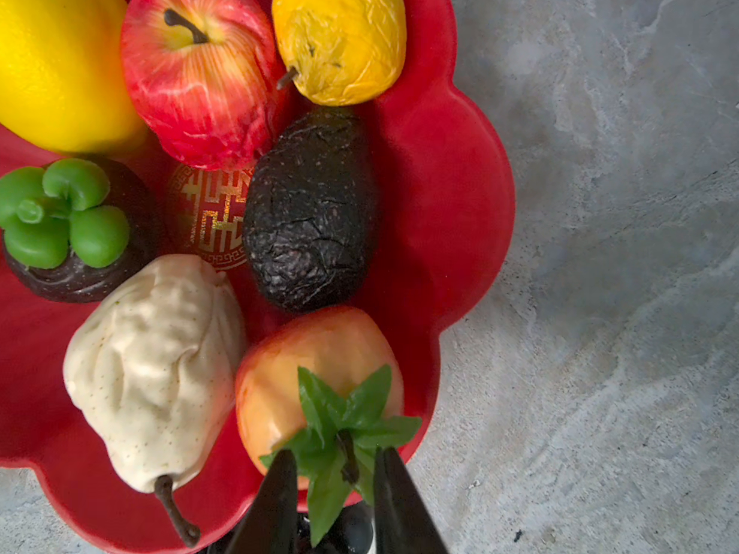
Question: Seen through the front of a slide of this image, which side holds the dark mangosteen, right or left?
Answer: Left

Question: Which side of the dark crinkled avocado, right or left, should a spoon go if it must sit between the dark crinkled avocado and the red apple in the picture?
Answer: Left

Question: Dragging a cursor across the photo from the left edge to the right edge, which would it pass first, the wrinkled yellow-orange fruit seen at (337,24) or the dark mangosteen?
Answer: The dark mangosteen

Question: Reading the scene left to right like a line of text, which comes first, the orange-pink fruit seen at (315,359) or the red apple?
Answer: The red apple

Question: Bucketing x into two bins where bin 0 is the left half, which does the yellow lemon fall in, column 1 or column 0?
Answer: Column 0

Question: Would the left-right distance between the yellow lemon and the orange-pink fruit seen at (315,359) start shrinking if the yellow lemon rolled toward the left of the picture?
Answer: No

